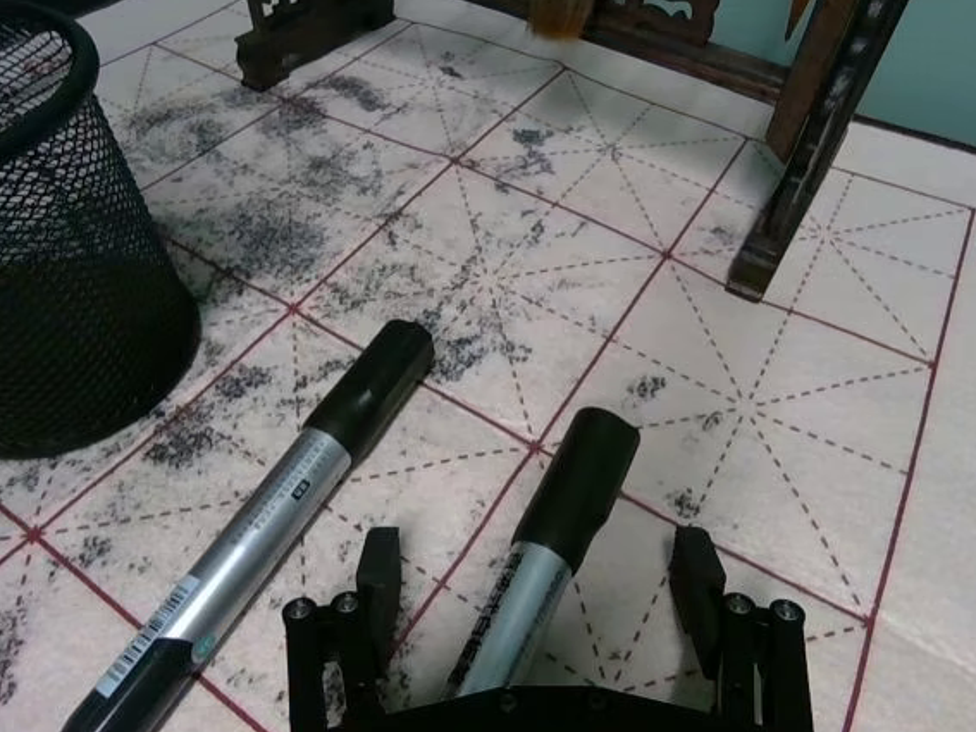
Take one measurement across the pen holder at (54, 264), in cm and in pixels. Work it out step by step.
Actual span ~ 11.8 cm
Edge pixels: (80, 24), (80, 448)
Apparent span = 448 - 24 = 424 px
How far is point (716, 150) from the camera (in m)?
0.310
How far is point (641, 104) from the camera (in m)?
0.333
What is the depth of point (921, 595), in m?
0.179
